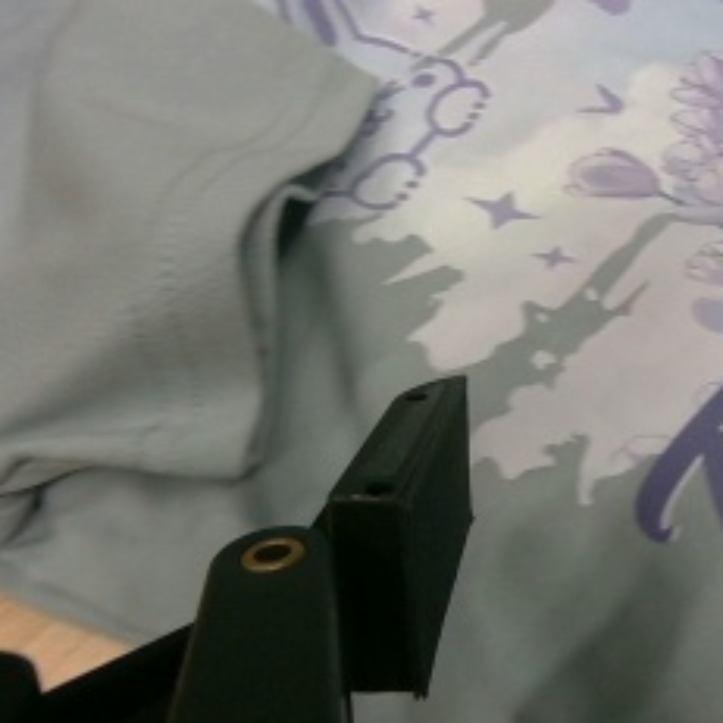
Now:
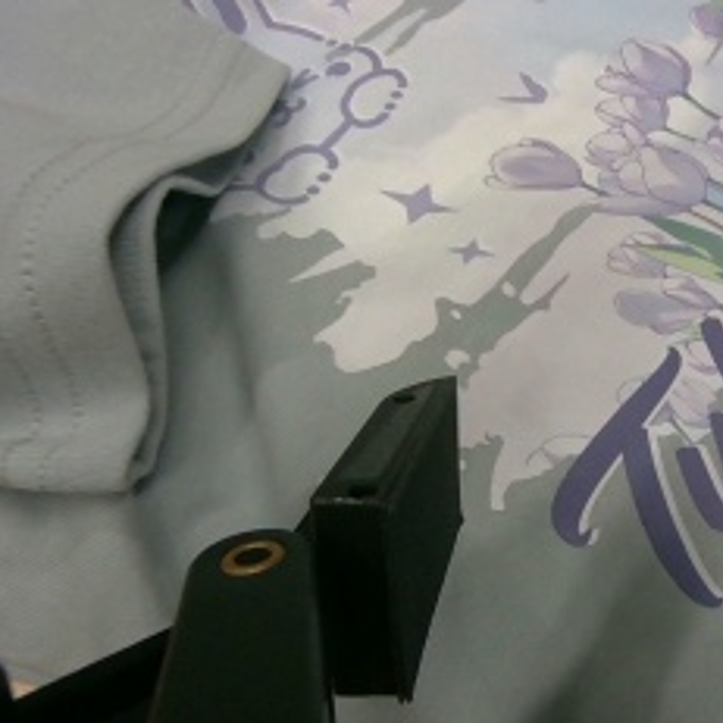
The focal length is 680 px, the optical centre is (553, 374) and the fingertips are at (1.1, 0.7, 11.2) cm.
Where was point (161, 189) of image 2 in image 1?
[280, 197]
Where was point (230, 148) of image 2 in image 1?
[331, 157]
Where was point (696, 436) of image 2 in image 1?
out of view
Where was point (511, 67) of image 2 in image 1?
[589, 78]
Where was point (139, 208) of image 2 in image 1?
[263, 215]
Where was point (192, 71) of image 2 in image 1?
[293, 84]
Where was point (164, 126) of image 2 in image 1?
[271, 137]
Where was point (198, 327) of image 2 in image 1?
[298, 325]
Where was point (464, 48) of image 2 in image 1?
[544, 60]
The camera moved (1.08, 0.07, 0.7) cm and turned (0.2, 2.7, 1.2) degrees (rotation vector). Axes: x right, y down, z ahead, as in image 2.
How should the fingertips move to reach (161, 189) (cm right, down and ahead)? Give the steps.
Match in image 1: (280, 197)
Lens distortion: small
With the camera's turn undone = (280, 197) rotated by (-0.2, -2.7, -1.2) degrees = (239, 202)
Disparity in x = 239 − 161 = 78 px
Pixels from centre = 239 − 553 = -314 px
Depth = (focal length × move right − pixels from centre × move ahead) / disparity = (680 × 1.08 − (-314) × 0.7) / 78 = (734.4 − (-219.8)) / 78 = 954.2 / 78 = 12.2 cm
Right of the camera = (x − centre x) × depth / focal length = (161 − 553) × 12.2 / 680 = -7.0 cm
Down from the camera = (y − centre y) × depth / focal length = (189 − 374) × 12.2 / 680 = -3.3 cm
Offset = (right, down, depth) − fingertips = (-7.0, -3.3, 12.2) − (1.1, 0.7, 11.2) = (-8.1, -4.0, 1.0) cm
Between the fingers? no
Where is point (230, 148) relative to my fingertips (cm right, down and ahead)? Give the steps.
Match in image 1: (331, 157)
Lens distortion: small
With the camera's turn undone = (331, 157) rotated by (-0.2, -2.7, -1.2) degrees = (291, 161)
Disparity in x = 291 − 230 = 61 px
Pixels from centre = 291 − 553 = -262 px
Depth = (focal length × move right − pixels from centre × move ahead) / disparity = (680 × 1.08 − (-262) × 0.7) / 61 = (734.4 − (-183.4)) / 61 = 917.8 / 61 = 15.0 cm
Right of the camera = (x − centre x) × depth / focal length = (230 − 553) × 15.0 / 680 = -7.1 cm
Down from the camera = (y − centre y) × depth / focal length = (148 − 374) × 15.0 / 680 = -5.0 cm
Offset = (right, down, depth) − fingertips = (-7.1, -5.0, 15.0) − (1.1, 0.7, 11.2) = (-8.2, -5.7, 3.8) cm
Between the fingers? no
